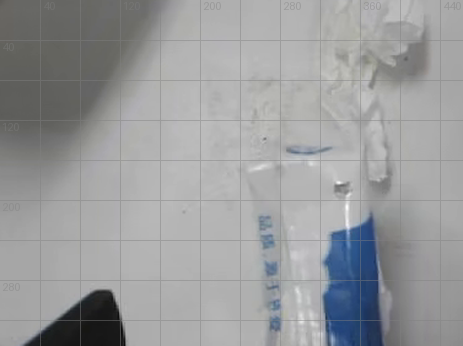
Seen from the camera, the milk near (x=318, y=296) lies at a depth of 0.159 meters.
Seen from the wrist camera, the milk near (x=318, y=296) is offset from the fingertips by 0.005 meters right.
